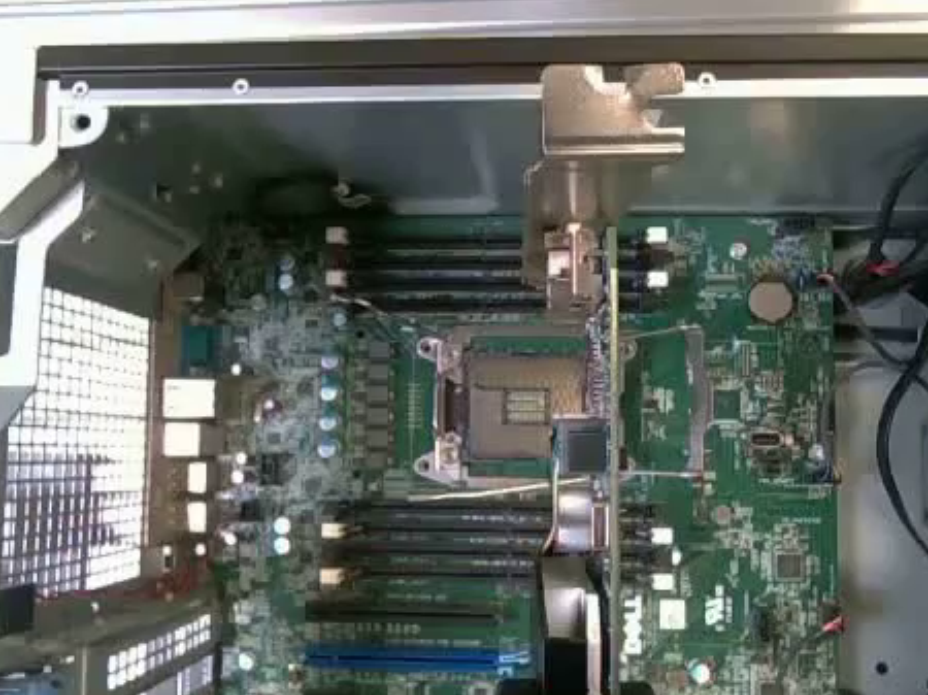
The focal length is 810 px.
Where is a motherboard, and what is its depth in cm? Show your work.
Position in the image: (403, 382)
Edge pixels: (214, 517), (834, 496)
Apparent size = sqrt((834 - 214)^2 + (517 - 496)^2) = 620 px
Physical size: about 28.4 cm
Distance from the camera = focal length * physical size / apparent size = 810 * 28.4 / 620 = 37.1 cm
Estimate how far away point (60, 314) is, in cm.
28.5
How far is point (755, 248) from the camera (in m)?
0.373
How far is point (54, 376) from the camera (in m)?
0.285
